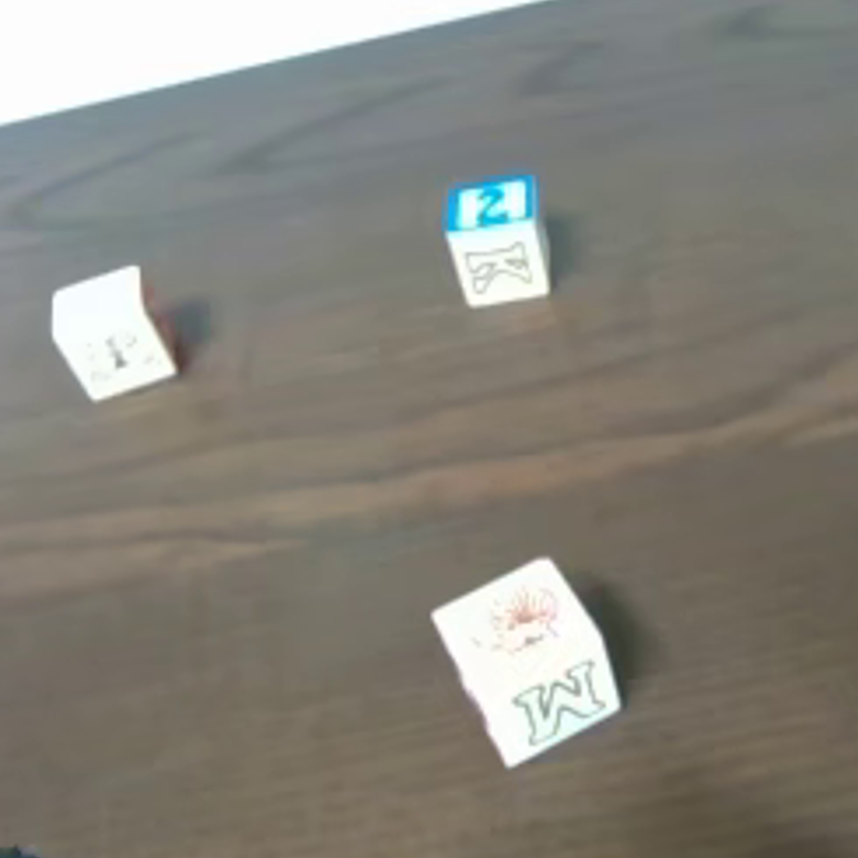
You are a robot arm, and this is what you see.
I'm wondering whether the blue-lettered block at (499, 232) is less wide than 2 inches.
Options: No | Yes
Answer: Yes
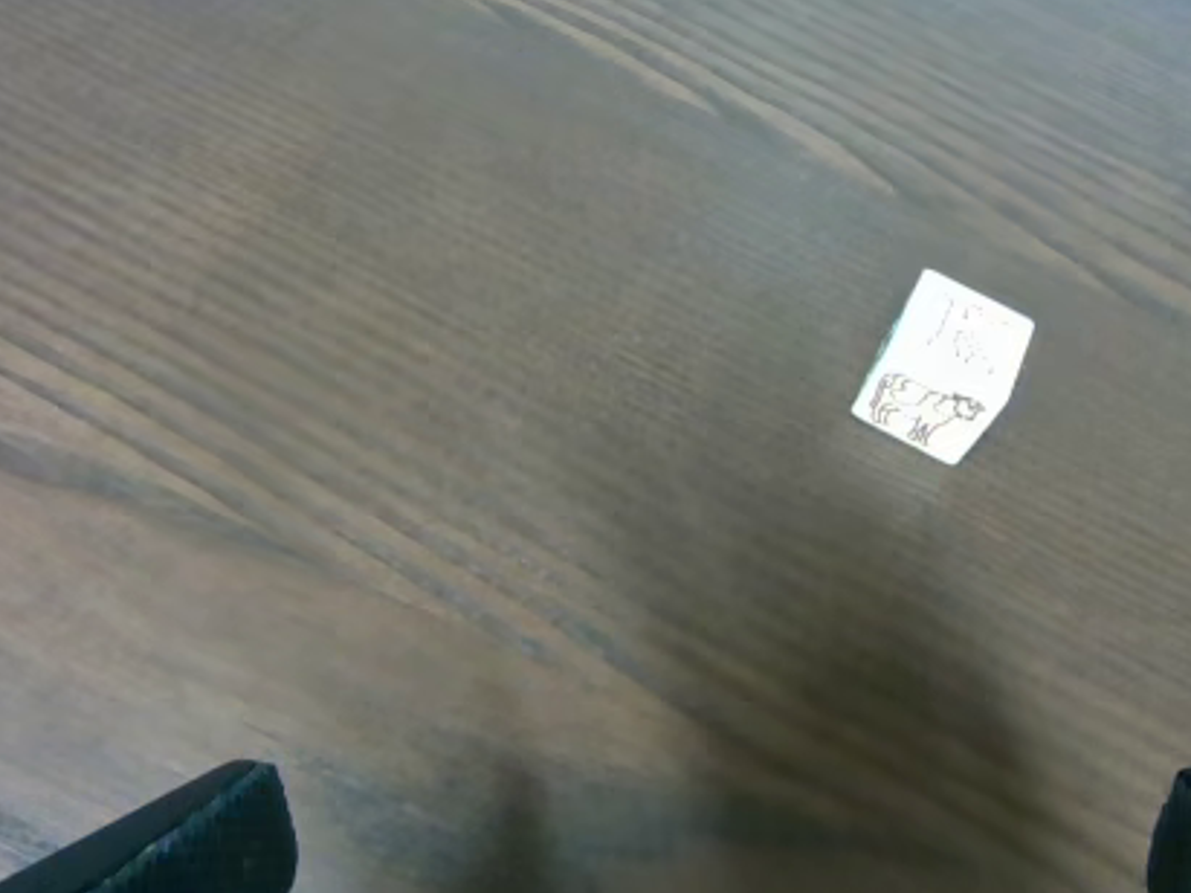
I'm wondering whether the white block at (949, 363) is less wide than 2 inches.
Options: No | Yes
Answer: Yes
